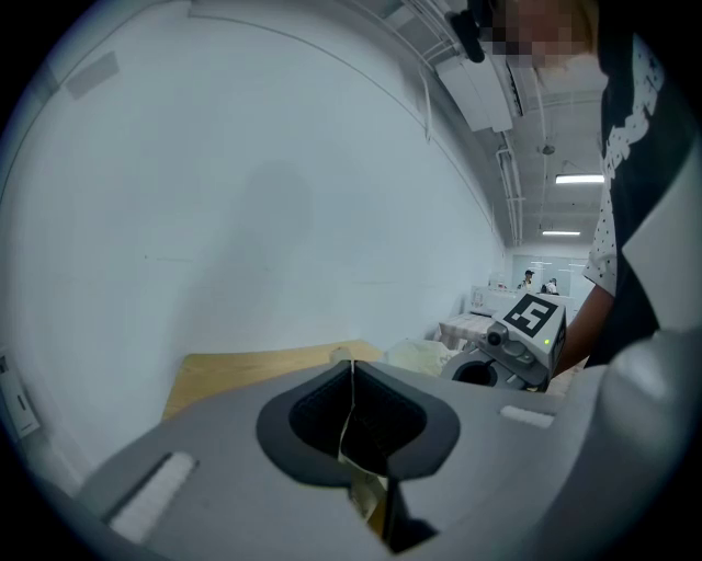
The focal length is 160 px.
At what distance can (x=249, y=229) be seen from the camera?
40.9 cm

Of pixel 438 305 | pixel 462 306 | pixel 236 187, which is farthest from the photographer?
pixel 462 306

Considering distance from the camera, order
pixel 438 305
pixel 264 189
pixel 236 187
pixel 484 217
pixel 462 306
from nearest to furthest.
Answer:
pixel 236 187, pixel 264 189, pixel 438 305, pixel 462 306, pixel 484 217

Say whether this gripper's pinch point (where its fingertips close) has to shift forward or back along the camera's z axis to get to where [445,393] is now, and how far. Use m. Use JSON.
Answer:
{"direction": "back", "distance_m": 0.050}

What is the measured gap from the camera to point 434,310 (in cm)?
106.7

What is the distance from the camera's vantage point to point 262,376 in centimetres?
33.5

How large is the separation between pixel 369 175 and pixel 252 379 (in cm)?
80.8

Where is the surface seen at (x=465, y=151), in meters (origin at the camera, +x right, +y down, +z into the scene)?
(1.393, -1.548, 1.464)

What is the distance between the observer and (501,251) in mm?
3094

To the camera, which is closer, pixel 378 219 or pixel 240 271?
pixel 240 271

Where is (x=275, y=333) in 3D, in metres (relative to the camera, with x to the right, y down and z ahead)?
(-0.234, 0.172, 0.476)

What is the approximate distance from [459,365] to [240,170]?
0.647 meters

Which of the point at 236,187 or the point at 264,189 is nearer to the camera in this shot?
the point at 236,187

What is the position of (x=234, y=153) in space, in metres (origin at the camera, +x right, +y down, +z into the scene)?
(-0.336, -0.361, 0.348)

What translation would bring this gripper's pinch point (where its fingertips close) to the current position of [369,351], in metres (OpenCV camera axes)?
(0.059, 0.214, 0.466)

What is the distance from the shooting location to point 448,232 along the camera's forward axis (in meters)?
1.118

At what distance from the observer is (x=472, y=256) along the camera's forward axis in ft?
5.051

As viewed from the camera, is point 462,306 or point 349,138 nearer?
point 349,138

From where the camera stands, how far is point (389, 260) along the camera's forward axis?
29.31 inches

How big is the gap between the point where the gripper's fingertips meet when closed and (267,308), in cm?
43.3

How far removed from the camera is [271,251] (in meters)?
0.452

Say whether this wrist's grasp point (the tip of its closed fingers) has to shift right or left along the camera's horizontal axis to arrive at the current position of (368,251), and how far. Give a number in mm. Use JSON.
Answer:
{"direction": "right", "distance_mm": 62}

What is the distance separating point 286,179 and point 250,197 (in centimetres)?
12.9

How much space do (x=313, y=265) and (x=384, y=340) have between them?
0.511 m

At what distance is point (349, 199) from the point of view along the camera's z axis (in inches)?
23.30

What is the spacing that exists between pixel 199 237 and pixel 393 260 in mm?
729

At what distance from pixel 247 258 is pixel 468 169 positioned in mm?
2359
